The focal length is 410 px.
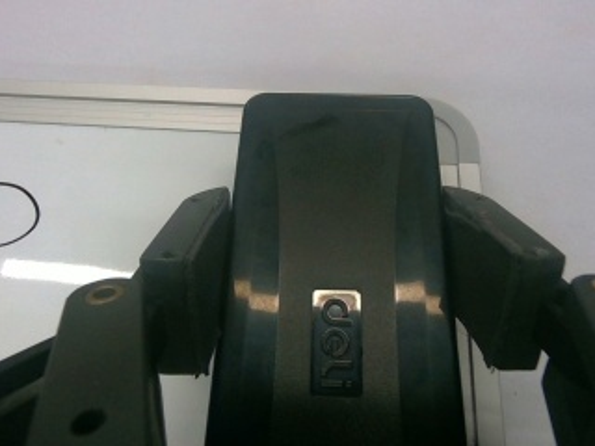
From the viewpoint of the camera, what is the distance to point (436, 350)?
0.07 m

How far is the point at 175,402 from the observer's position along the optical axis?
4.33 inches

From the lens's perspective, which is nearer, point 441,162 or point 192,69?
point 441,162

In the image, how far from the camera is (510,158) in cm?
14.3

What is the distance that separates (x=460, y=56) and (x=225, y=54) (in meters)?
0.10

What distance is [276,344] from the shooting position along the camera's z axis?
3.03 inches

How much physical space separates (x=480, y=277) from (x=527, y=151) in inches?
3.56

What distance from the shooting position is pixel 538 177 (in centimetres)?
14.0

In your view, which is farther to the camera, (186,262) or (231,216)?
(231,216)

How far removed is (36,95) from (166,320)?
0.12 meters

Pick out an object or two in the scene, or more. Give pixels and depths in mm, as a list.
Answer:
- eraser (339, 251): 84 mm

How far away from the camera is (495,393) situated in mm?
104

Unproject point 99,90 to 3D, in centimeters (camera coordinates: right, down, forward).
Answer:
(-7.1, -4.8, 14.5)

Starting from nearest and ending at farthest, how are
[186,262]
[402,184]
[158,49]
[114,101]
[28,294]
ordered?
1. [186,262]
2. [402,184]
3. [28,294]
4. [114,101]
5. [158,49]

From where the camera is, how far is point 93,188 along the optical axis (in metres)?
0.13

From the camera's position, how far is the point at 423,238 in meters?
0.08

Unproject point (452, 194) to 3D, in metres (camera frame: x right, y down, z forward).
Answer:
(0.036, -0.007, 0.093)

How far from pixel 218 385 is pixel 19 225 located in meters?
0.10
